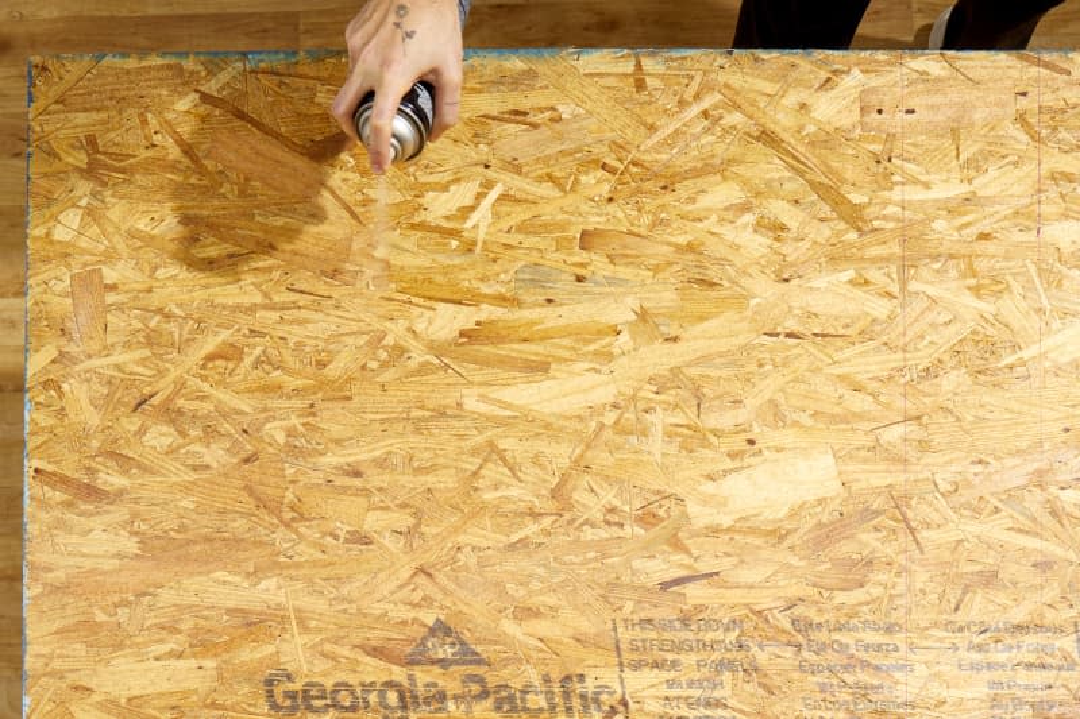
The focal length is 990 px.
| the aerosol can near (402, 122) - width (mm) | 65 |
